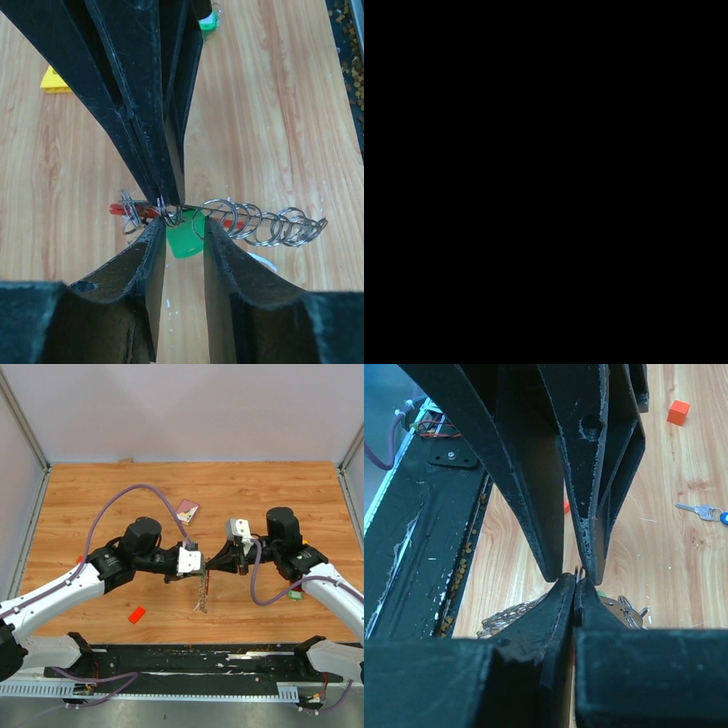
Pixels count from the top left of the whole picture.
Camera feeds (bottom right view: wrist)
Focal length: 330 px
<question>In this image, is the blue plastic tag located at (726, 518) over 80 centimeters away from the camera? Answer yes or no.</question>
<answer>no</answer>
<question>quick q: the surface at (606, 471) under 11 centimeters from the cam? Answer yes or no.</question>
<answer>no</answer>
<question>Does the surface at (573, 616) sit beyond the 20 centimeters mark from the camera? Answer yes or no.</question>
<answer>no</answer>
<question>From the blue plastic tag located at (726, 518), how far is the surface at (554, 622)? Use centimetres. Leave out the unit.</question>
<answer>38.7</answer>
